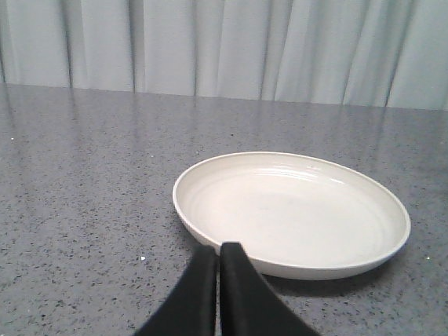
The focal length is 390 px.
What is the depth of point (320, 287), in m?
0.273
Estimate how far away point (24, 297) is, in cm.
25.2
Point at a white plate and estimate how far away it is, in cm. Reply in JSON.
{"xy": [308, 219], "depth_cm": 34.4}
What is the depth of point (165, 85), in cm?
75.9
